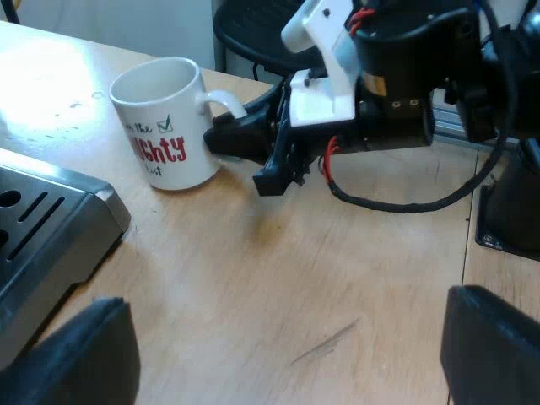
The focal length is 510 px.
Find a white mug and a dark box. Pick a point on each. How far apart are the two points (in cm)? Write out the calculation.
White mug: at (160, 126), depth ~ 42.8 cm
Dark box: at (515, 211), depth ~ 43.7 cm
Offset in the image plane ~ 30.7 cm
Depth offset = 43.7 - 42.8 = 0.9 cm
Straight-line distance = sqrt(offset in the image plane**2 + depth offset**2) = sqrt(30.7**2 + 0.9**2) = 30.7 cm
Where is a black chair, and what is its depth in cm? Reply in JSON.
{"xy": [253, 34], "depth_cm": 113.1}
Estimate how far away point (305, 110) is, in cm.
38.1
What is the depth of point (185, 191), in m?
0.500
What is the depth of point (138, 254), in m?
0.447
